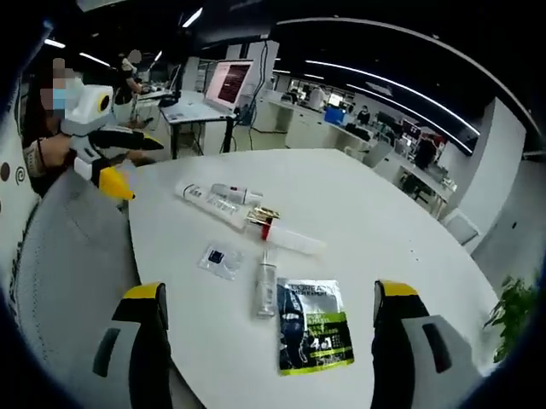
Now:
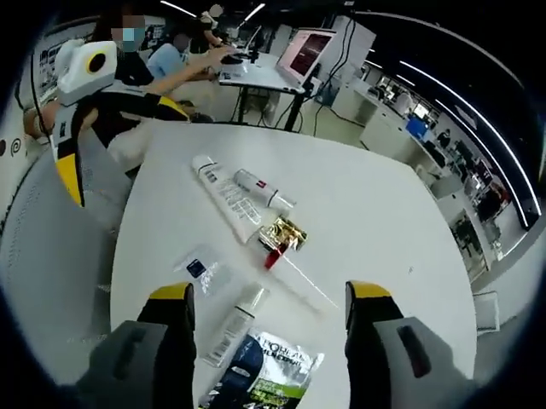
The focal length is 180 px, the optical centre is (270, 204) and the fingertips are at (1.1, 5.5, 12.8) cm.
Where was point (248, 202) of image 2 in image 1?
[230, 203]
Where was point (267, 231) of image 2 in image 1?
[253, 214]
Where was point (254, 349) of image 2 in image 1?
[289, 295]
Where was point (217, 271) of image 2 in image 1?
[230, 254]
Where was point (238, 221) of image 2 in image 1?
[230, 216]
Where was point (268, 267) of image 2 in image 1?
[264, 238]
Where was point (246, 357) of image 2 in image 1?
[287, 303]
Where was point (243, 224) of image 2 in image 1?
[234, 217]
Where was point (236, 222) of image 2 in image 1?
[229, 218]
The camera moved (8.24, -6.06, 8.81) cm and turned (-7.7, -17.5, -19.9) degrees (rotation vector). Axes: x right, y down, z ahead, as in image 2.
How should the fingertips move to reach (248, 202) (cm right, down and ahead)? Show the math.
Same point in image 1: (230, 203)
Lens distortion: small
Corrected for the turn = (230, 203) rotated by (7.7, 17.5, 19.9) degrees = (291, 175)
Parallax in x = 291 - 248 = 43 px
Pixels from centre = 291 - 270 = 21 px
Depth = (focal length * move right - pixels from centre * move ahead) / parallax = (180 * 8.24 - 21 * 8.81) / 43 = (1483.2 - 185.01) / 43 = 1298.19 / 43 = 30.2 cm
Right of the camera = (x - centre x) * depth / focal length = (248 - 270) * 30.2 / 180 = -3.7 cm
Down from the camera = (y - centre y) * depth / focal length = (202 - 204) * 30.2 / 180 = -0.3 cm
Offset = (right, down, depth) - fingertips = (-3.7, -0.3, 30.2) - (1.1, 5.5, 12.8) = (-4.8, -5.8, 17.4) cm
Would the fingertips close on that exact spot? no
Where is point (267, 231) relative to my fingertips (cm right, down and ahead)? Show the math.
Same point in image 1: (253, 214)
Lens distortion: small
Corrected for the turn = (253, 214) rotated by (7.7, 17.5, 19.9) degrees = (309, 193)
Parallax in x = 309 - 267 = 42 px
Pixels from centre = 309 - 270 = 39 px
Depth = (focal length * move right - pixels from centre * move ahead) / parallax = (180 * 8.24 - 39 * 8.81) / 42 = (1483.2 - 343.59) / 42 = 1139.61 / 42 = 27.1 cm
Right of the camera = (x - centre x) * depth / focal length = (267 - 270) * 27.1 / 180 = -0.5 cm
Down from the camera = (y - centre y) * depth / focal length = (231 - 204) * 27.1 / 180 = 4.1 cm
Offset = (right, down, depth) - fingertips = (-0.5, 4.1, 27.1) - (1.1, 5.5, 12.8) = (-1.6, -1.4, 14.3) cm
Would the fingertips close on that exact spot? no
